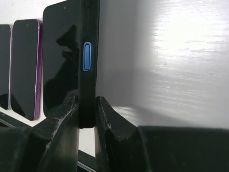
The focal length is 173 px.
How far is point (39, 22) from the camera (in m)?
0.23
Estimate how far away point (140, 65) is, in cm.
15.8
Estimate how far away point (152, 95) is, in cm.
15.3
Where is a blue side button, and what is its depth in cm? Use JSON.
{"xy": [87, 55], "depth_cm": 12.0}
